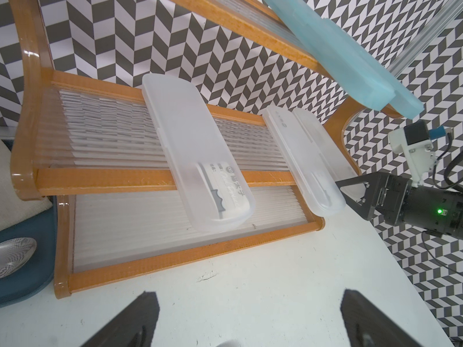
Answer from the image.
Does the spoon lie left or right of the jaws? left
6.1 centimetres forward along the gripper axis — would that still leave it short of the spoon? yes
